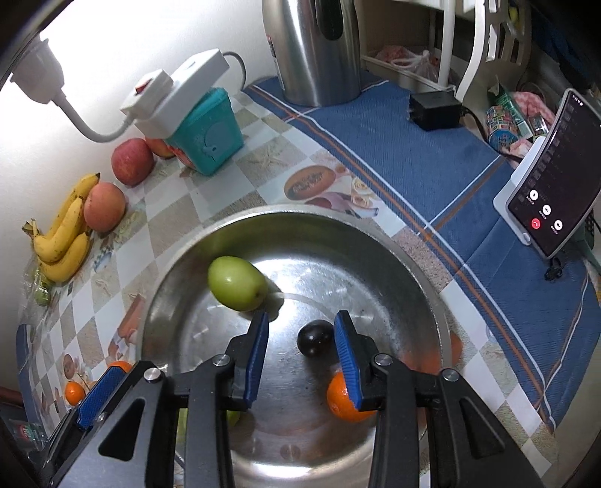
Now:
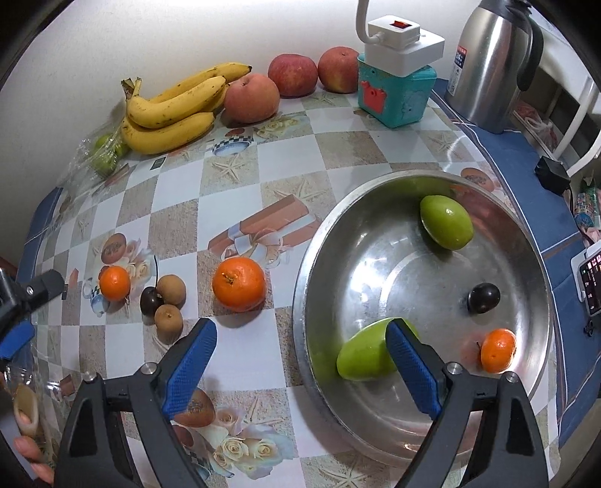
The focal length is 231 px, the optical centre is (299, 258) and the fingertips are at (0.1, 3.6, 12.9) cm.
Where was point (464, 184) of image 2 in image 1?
[255, 217]
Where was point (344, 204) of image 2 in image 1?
[148, 303]
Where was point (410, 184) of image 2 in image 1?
[203, 248]
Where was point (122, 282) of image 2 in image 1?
[77, 392]
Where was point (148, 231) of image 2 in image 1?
[79, 348]
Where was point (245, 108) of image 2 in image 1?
[97, 222]
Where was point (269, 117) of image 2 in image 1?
[122, 217]
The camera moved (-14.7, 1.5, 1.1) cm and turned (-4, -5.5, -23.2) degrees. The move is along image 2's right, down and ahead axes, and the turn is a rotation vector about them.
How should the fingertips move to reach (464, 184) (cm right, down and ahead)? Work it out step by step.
Same point in image 1: (255, 217)
Lens distortion: too large to triangulate
Estimated depth ~ 16.1 cm
Right of the camera ~ 14.9 cm
Down from the camera ~ -6.7 cm
Offset = (right, down, depth) - fingertips = (14.9, -6.7, 16.1) - (0.1, 3.6, 12.9) = (14.8, -10.3, 3.2) cm
Is that point where the fingertips would close? no
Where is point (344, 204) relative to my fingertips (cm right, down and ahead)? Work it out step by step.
Same point in image 1: (148, 303)
Lens distortion: too large to triangulate
Estimated depth ~ 16.3 cm
Right of the camera ~ 3.3 cm
Down from the camera ~ -3.9 cm
Offset = (right, down, depth) - fingertips = (3.3, -3.9, 16.3) - (0.1, 3.6, 12.9) = (3.2, -7.5, 3.4) cm
Is that point where the fingertips would close? no
